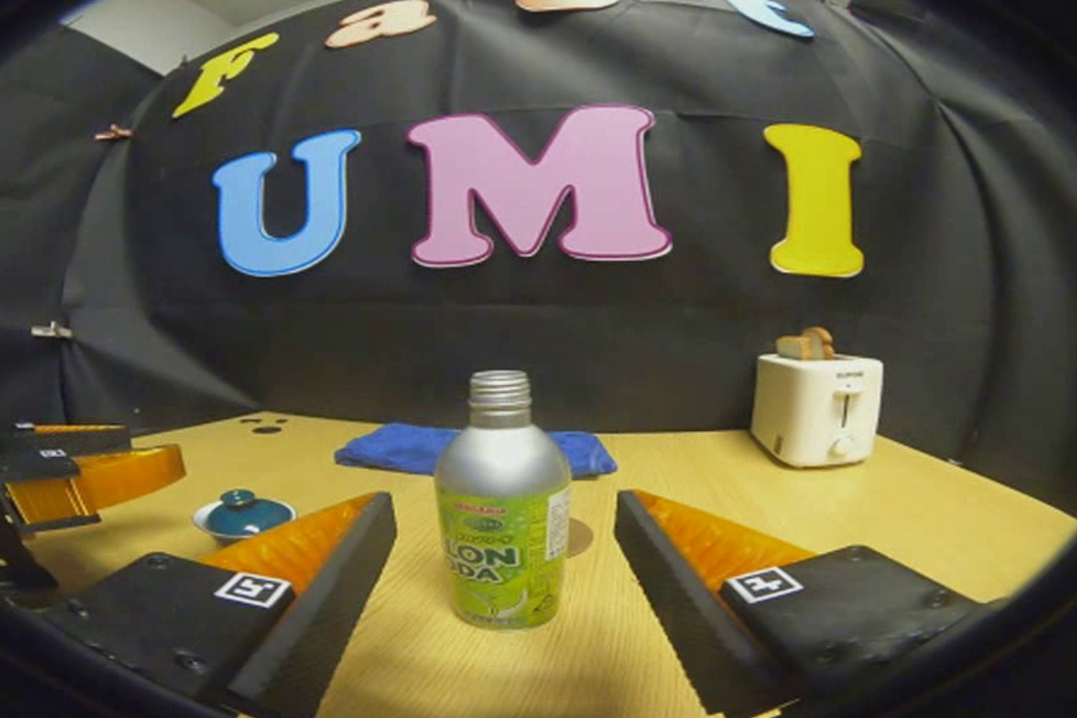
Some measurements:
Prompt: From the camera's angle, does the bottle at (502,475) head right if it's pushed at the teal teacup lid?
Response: no

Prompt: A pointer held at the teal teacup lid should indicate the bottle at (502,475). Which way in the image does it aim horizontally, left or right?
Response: right

